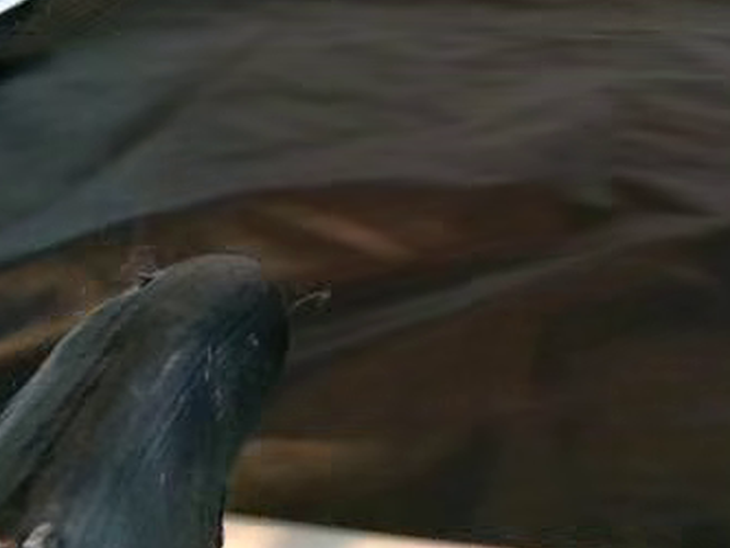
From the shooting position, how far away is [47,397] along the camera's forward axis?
70mm

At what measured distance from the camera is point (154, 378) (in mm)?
73

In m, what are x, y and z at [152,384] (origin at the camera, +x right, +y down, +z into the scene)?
(-0.016, 0.009, 0.073)

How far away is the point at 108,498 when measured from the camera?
0.07m

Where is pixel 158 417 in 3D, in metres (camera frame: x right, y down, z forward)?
(-0.016, 0.011, 0.073)

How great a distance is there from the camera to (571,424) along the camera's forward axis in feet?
0.61

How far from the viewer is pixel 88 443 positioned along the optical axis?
6.7cm

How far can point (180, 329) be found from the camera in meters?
0.08

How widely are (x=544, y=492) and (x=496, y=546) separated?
0.01 metres

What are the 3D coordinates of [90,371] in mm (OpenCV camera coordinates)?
(-21, 7, 72)

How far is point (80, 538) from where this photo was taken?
6.4cm

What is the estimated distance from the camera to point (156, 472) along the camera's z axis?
0.07 metres

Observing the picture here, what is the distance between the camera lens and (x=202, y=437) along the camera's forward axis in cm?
8.0
